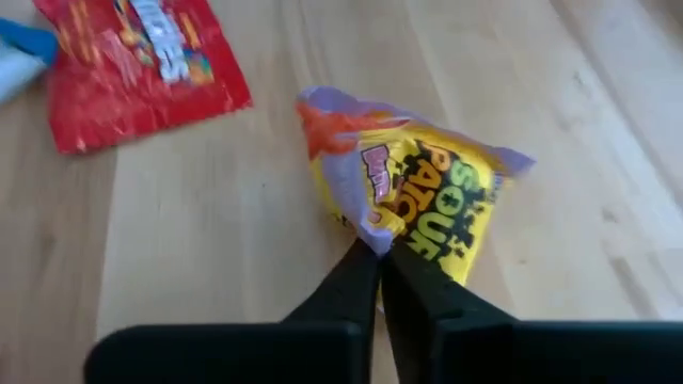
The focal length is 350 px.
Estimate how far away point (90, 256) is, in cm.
11.2
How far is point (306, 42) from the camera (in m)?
0.166
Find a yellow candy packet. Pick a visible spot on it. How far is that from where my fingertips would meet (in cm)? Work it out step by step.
Where the fingertips would meet: at (382, 251), depth ≈ 10.9 cm
Yellow candy packet: at (433, 197), depth ≈ 10.4 cm
Forward = object depth - fingertip depth = 10.4 - 10.9 = -0.5 cm
Right of the fingertips ≈ 1.5 cm
Down from the fingertips ≈ -1.7 cm
Straight-line distance = √(forward² + right² + down²) = √((-0.5)² + 1.5² + (-1.7)²) = 2.3 cm
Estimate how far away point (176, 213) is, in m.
0.122
